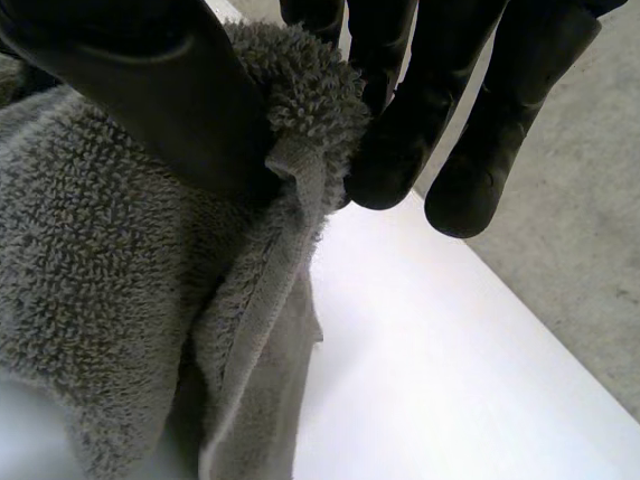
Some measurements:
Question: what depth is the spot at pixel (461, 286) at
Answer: About 56.2 cm.

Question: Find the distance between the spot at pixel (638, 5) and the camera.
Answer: About 51.7 cm.

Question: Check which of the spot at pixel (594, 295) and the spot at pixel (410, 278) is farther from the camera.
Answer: The spot at pixel (594, 295).

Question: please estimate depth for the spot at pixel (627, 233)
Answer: About 56.4 cm.

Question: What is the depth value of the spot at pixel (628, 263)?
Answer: About 56.9 cm.

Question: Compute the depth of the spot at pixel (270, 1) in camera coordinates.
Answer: About 78.3 cm.

